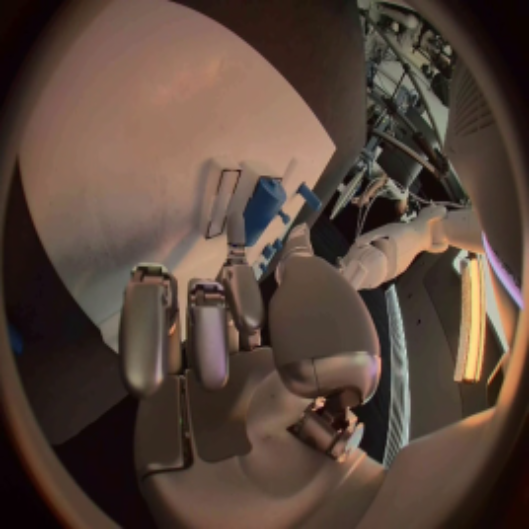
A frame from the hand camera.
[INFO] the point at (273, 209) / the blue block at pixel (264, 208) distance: 1.0 centimeters
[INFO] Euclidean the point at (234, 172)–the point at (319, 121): 14.1 centimeters
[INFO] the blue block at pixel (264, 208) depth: 12.6 centimeters
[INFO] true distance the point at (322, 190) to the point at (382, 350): 198.5 centimeters
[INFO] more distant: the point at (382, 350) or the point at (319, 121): the point at (382, 350)
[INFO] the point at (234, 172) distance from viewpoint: 9.7 centimeters
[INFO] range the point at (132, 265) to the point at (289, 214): 25.9 centimeters
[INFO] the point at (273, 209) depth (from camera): 12.9 centimeters
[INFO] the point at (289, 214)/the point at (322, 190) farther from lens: the point at (322, 190)
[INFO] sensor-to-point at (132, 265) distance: 8.7 centimeters
